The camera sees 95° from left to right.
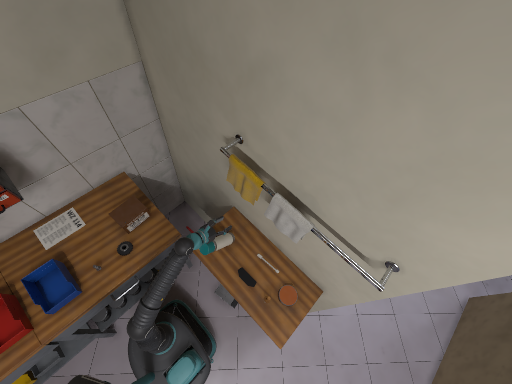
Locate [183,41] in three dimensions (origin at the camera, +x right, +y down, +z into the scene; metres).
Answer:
(-0.254, -0.528, 0.823)

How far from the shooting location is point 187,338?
1.482 meters

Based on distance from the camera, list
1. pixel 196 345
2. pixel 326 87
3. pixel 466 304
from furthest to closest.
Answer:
pixel 466 304
pixel 196 345
pixel 326 87

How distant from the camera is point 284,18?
51.5cm

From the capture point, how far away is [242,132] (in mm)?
902

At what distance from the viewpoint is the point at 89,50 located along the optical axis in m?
0.968

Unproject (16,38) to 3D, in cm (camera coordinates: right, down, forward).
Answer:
(-81.2, -52.0, 79.5)

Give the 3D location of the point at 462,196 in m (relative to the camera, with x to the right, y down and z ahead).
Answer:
(0.418, 0.009, 0.474)

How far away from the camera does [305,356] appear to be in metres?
1.866

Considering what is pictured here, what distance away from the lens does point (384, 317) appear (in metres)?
2.081

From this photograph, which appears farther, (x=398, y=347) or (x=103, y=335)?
(x=398, y=347)

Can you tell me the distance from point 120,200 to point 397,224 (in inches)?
56.94

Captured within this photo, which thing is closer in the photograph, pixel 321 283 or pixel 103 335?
pixel 321 283

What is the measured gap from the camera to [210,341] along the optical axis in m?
1.706

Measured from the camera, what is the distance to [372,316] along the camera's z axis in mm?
2074

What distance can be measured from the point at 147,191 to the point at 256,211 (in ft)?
3.469

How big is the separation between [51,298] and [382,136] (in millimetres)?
1545

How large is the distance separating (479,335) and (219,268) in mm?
2171

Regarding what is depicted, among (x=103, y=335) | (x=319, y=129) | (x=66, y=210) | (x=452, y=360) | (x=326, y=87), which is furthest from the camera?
(x=452, y=360)

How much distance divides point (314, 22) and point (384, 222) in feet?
1.739

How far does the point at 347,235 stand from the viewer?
2.696 ft

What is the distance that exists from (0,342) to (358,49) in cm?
171.5

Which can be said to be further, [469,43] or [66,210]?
[66,210]
